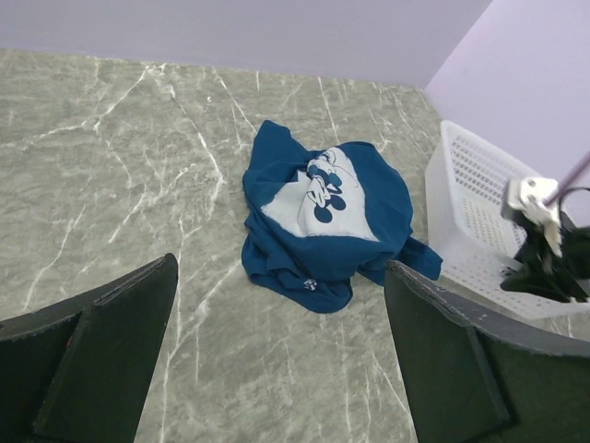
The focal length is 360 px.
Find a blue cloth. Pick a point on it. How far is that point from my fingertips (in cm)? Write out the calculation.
Where the fingertips would meet: pixel (279, 266), depth ≈ 14.9 cm
Blue cloth: pixel (328, 219), depth ≈ 45.7 cm
Forward = object depth − fingertip depth = 45.7 − 14.9 = 30.8 cm
Right of the fingertips ≈ 5.0 cm
Down from the fingertips ≈ -2.4 cm
Total distance = √(forward² + right² + down²) = √(30.8² + 5.0² + (-2.4)²) = 31.3 cm
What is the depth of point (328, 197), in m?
0.475
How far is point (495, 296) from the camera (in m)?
0.541
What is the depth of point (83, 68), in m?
0.540
